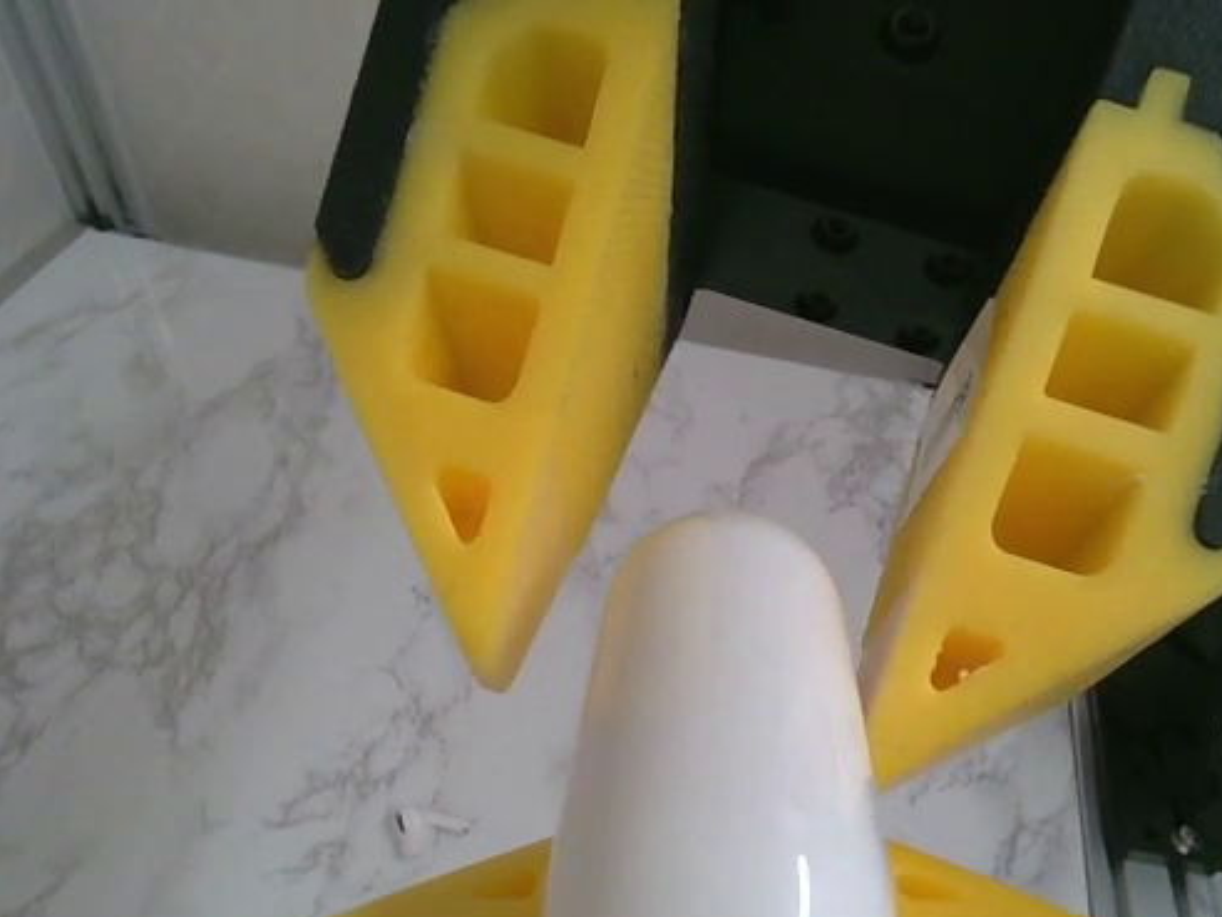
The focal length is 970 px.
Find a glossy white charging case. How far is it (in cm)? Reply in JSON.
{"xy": [706, 871], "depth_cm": 5.9}
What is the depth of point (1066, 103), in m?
0.107
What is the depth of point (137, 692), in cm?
46.1
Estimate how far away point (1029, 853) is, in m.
0.460
